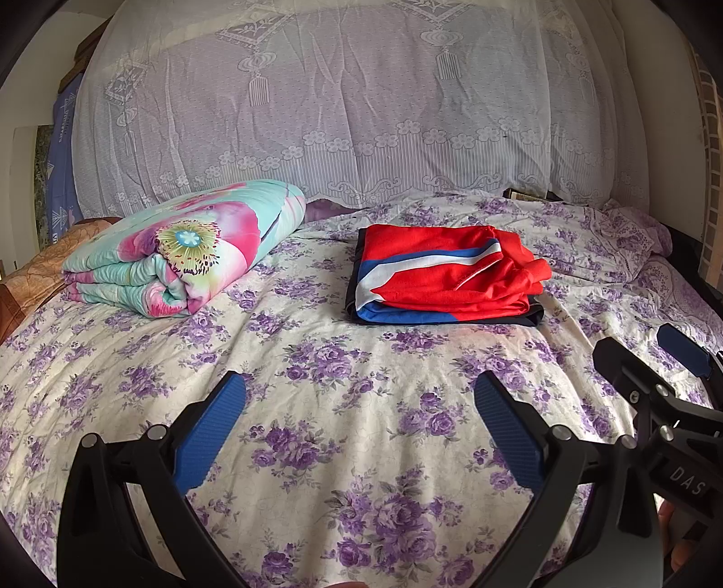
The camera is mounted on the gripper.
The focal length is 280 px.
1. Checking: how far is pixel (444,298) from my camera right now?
The camera is 30.2 cm from pixel (444,298).
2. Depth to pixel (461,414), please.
19.8 cm from the camera.
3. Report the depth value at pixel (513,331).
Estimated at 29.9 cm.
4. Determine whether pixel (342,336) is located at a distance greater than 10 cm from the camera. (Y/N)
Y
